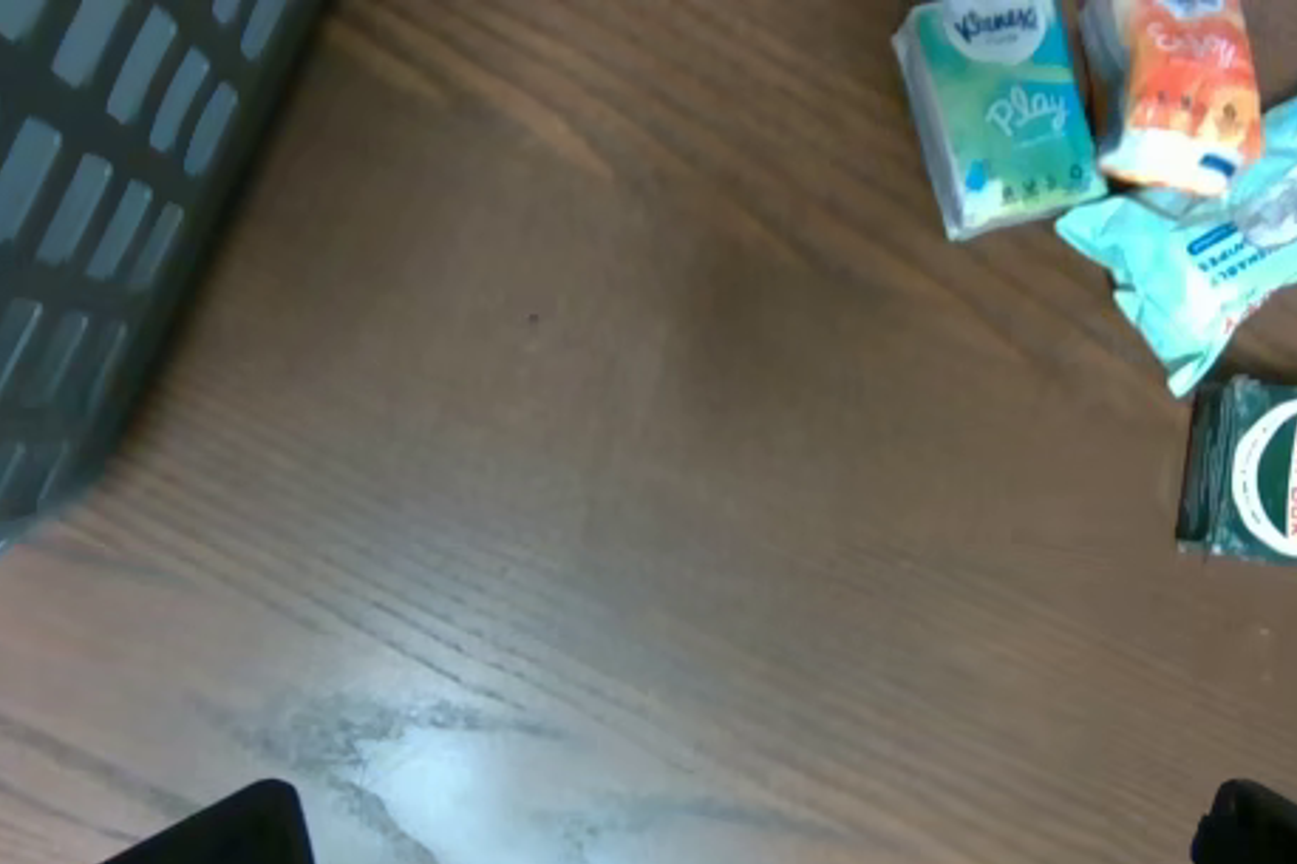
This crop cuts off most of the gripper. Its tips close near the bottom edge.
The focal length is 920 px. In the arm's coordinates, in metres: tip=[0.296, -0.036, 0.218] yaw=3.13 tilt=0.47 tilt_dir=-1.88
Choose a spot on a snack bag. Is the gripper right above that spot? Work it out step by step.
Snack bag: pixel (1170, 58)
Spot straight below the gripper: (647, 601)
Offset right in the image ~ 0.160 m
Offset up in the image ~ 0.176 m
Image right, in the arm's axes = (cos(yaw), sin(yaw)) = (cos(3.13), sin(3.13)) = (-1.000, 0.012)
Image up, in the arm's axes = (-sin(yaw), cos(yaw)) = (-0.012, -1.000)
Move = offset right * image right + offset up * image up = 0.160 * (-1.000, 0.012) + 0.176 * (-0.012, -1.000) = (-0.162, -0.174) m
New position = tip + move = (0.296, -0.036) + (-0.162, -0.174) = (0.134, -0.210) m
Distance to move = sqrt((-0.162)**2 + (-0.174)**2) = 0.238 m
Lined up (within 0.02 m)? 0.238 >= 0.02, so no
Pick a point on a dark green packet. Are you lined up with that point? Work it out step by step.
Dark green packet: pixel (1289, 440)
Spot straight below the gripper: (647, 601)
Offset right in the image ~ 0.223 m
Offset up in the image ~ 0.059 m
Image right, in the arm's axes = (cos(yaw), sin(yaw)) = (cos(3.13), sin(3.13)) = (-1.000, 0.012)
Image up, in the arm's axes = (-sin(yaw), cos(yaw)) = (-0.012, -1.000)
Move = offset right * image right + offset up * image up = 0.223 * (-1.000, 0.012) + 0.059 * (-0.012, -1.000) = (-0.224, -0.056) m
New position = tip + move = (0.296, -0.036) + (-0.224, -0.056) = (0.072, -0.092) m
Distance to move = sqrt((-0.224)**2 + (-0.056)**2) = 0.231 m
Lined up (within 0.02 m)? 0.231 >= 0.02, so no
